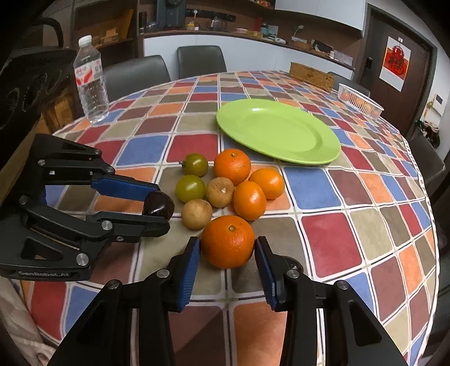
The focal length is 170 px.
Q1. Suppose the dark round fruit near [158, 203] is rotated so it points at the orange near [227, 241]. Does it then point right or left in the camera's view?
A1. right

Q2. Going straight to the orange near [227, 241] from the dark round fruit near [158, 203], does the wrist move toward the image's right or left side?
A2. right

